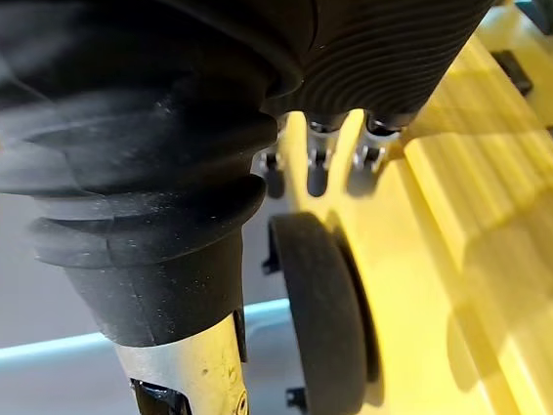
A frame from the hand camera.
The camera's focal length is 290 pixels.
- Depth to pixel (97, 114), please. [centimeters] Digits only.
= 5.0
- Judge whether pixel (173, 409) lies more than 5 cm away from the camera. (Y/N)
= Y
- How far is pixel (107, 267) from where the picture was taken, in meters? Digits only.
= 0.061
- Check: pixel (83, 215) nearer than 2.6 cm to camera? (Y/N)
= N
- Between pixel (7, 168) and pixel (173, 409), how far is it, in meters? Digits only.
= 0.079
